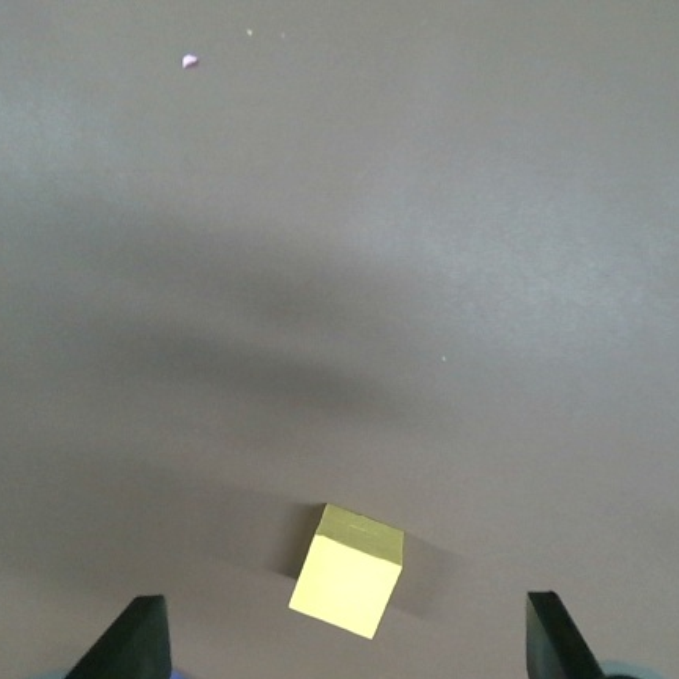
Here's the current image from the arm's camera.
Could you estimate how far the yellow loose cube seen at x=346, y=571 is from the fingertips of the gripper? (Unit: cm) No need to be exact. Number only. 26
